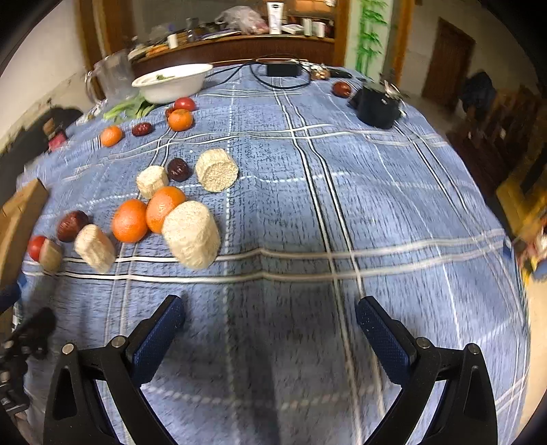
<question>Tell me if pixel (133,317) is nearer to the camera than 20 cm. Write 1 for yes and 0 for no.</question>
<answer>1</answer>
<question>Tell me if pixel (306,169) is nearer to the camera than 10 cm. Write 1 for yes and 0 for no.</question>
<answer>0</answer>
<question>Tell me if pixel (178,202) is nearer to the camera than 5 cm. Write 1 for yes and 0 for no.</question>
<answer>0</answer>
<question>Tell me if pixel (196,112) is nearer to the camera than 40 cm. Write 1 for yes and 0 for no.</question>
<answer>1</answer>
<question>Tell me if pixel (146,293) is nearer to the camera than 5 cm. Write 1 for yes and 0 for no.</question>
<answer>0</answer>
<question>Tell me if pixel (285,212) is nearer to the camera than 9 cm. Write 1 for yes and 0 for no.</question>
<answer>0</answer>
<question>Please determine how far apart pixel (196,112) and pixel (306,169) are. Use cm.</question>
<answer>20 cm</answer>
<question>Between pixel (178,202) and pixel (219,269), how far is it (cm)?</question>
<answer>5 cm</answer>
